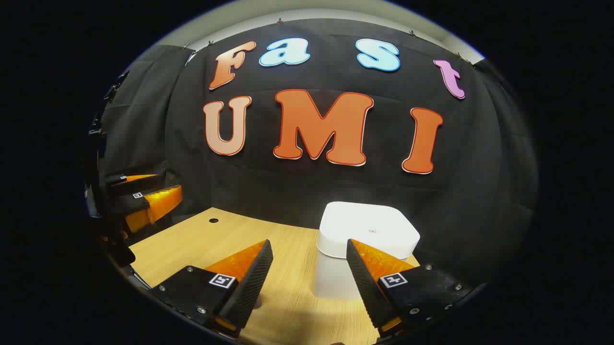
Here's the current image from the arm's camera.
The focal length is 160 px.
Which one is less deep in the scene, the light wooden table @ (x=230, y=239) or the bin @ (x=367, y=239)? The bin is closer.
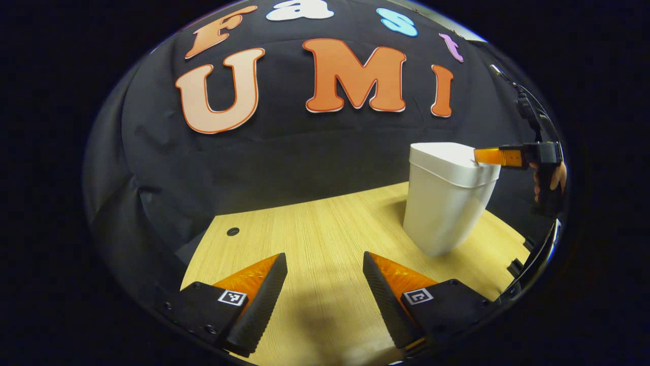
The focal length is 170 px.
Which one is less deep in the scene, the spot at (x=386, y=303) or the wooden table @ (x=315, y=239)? The spot at (x=386, y=303) is closer.
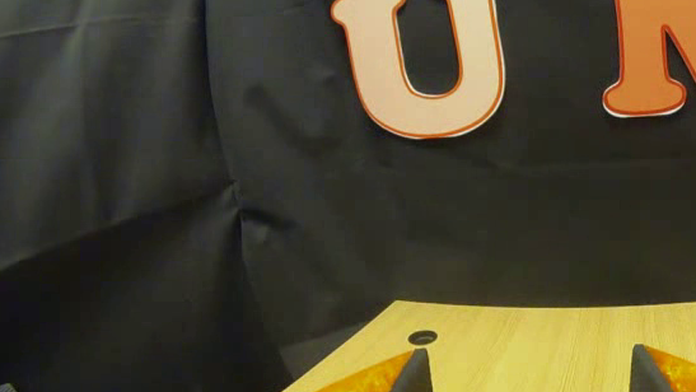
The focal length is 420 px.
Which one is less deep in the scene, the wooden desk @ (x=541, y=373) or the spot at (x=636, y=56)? The spot at (x=636, y=56) is closer.
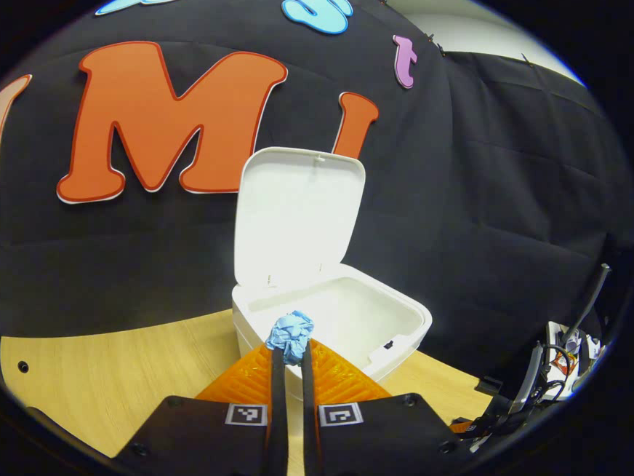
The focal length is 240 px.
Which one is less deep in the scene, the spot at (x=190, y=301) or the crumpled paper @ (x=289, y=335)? The crumpled paper @ (x=289, y=335) is closer.
